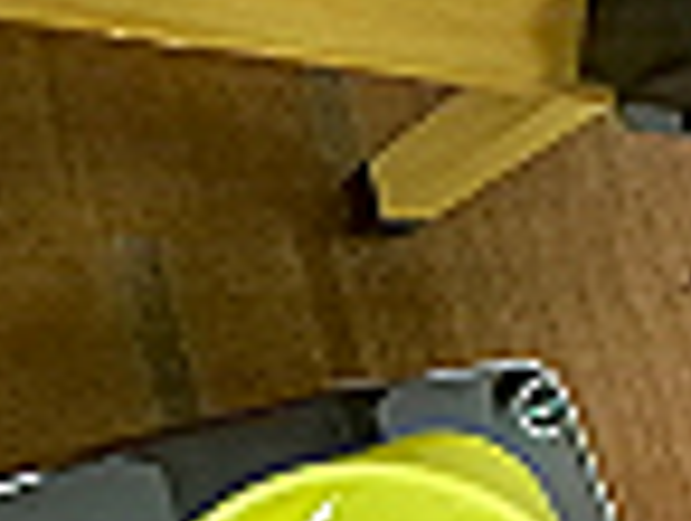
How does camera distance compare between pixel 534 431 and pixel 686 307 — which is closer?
pixel 534 431

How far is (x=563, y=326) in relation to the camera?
4.205 ft

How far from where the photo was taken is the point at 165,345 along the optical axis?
3.159ft

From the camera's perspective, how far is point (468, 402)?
2.589 feet

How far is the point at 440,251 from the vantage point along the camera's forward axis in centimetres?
120.1

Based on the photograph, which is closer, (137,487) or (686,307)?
(137,487)

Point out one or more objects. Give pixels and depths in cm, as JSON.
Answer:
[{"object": "table legs", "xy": [478, 146], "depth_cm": 92.0}]

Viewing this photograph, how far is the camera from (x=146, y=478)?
624 millimetres

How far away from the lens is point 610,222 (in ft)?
4.628

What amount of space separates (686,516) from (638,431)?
0.530ft

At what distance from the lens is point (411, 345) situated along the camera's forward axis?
44.31 inches

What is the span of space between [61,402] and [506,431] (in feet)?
1.454

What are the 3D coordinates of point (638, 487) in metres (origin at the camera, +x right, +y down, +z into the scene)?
(0.452, 0.351, 1.262)

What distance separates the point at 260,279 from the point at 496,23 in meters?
0.777

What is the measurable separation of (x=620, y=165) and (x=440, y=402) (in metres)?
0.855

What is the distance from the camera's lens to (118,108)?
40.38 inches

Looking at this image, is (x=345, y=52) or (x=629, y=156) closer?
(x=345, y=52)

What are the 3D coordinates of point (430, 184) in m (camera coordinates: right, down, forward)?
(0.100, -0.087, 0.997)
